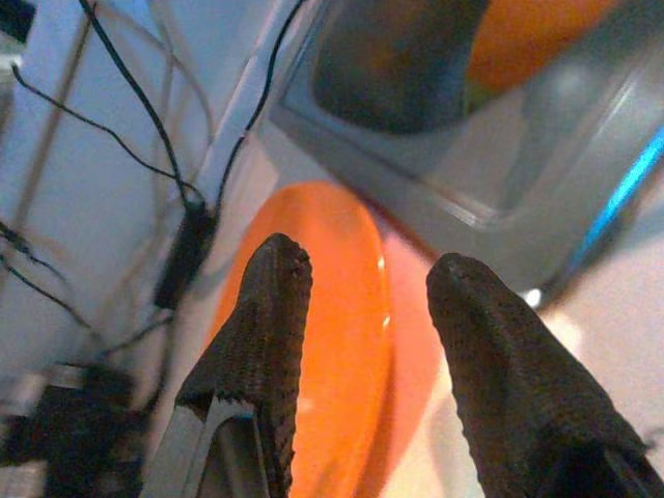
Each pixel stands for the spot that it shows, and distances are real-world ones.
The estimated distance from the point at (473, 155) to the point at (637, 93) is 0.059 metres.
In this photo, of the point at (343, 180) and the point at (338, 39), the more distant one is the point at (338, 39).
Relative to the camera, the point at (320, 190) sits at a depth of 0.243 metres.
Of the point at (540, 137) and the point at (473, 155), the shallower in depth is the point at (540, 137).
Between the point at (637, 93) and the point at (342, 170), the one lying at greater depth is the point at (342, 170).
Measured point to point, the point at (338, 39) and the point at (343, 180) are 0.228 metres apart.
